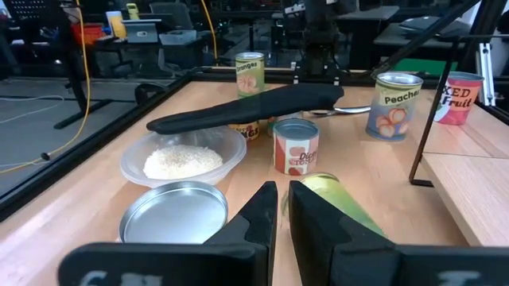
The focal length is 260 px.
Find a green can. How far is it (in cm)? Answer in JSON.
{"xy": [250, 64], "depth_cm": 49.3}
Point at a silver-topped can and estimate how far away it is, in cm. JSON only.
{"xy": [398, 84], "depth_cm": 38.8}
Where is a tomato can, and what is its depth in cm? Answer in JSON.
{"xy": [296, 131], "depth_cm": 34.5}
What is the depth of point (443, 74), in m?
0.273
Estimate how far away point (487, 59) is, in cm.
57.6
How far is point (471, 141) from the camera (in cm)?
42.9
